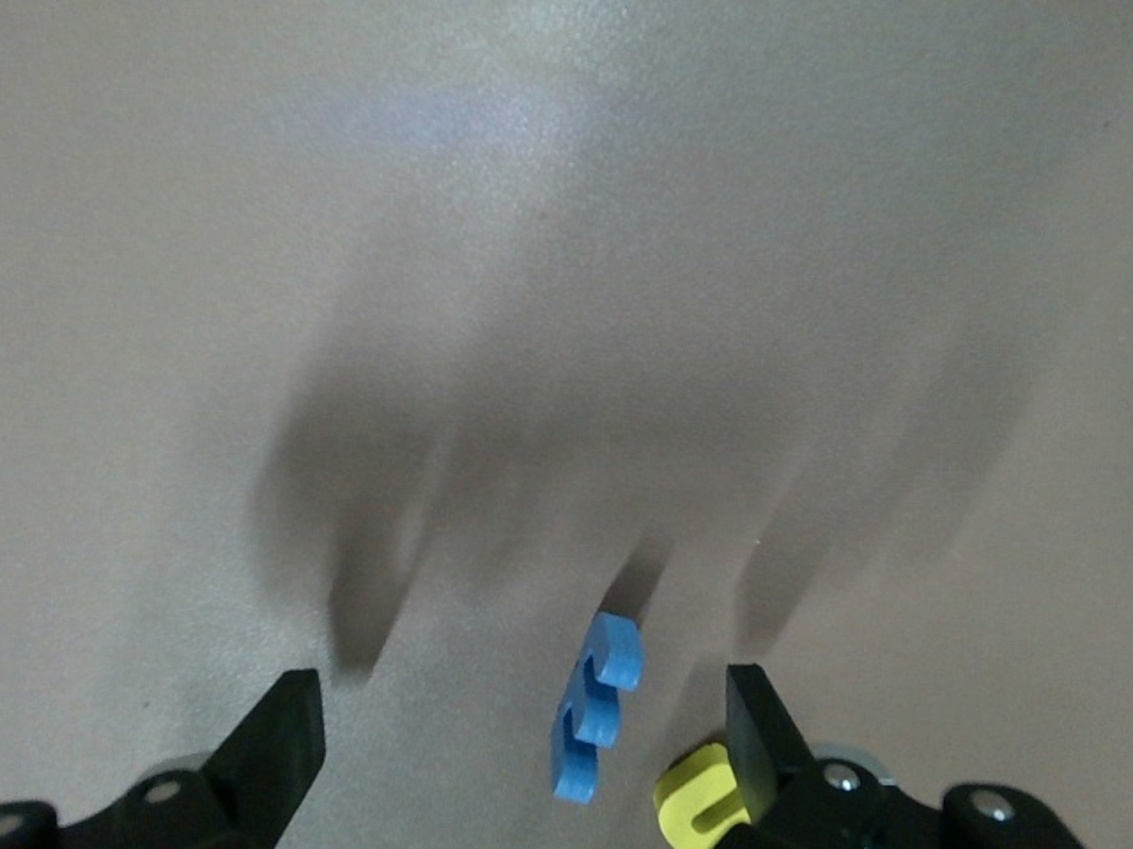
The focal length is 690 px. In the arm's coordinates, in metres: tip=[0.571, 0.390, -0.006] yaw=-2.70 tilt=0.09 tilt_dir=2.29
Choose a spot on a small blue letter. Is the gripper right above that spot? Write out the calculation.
Small blue letter: pixel (592, 726)
Where the gripper would land: (525, 676)
Error right in the image ≈ 0.014 m
Error up in the image ≈ 0.003 m
Image right, in the arm's axes = (cos(yaw), sin(yaw)) = (cos(-2.70), sin(-2.70)) = (-0.904, -0.427)
Image up, in the arm's axes = (-sin(yaw), cos(yaw)) = (0.427, -0.904)
Move = error right · image right + error up · image up = 0.014 · (-0.904, -0.427) + 0.003 · (0.427, -0.904) = (-0.011, -0.009) m
Target = tip + move = (0.571, 0.390) + (-0.011, -0.009) = (0.560, 0.381) m
Distance to move = √((-0.011)² + (-0.009)²) = 0.014 m
Lined up (within 0.02 m)? 0.014 < 0.02, so yes
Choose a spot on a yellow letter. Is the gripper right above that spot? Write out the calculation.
Yellow letter: pixel (696, 800)
Where the gripper would land: (525, 676)
Error right in the image ≈ 0.040 m
Error up in the image ≈ -0.030 m
Image right, in the arm's axes = (cos(yaw), sin(yaw)) = (cos(-2.70), sin(-2.70)) = (-0.904, -0.427)
Image up, in the arm's axes = (-sin(yaw), cos(yaw)) = (0.427, -0.904)
Move = error right · image right + error up · image up = 0.040 · (-0.904, -0.427) + (-0.030) · (0.427, -0.904) = (-0.049, 0.010) m
Target = tip + move = (0.571, 0.390) + (-0.049, 0.010) = (0.522, 0.400) m
Distance to move = √((-0.049)² + 0.010²) = 0.050 m
Lined up (within 0.02 m)? 0.050 ≥ 0.02, so no
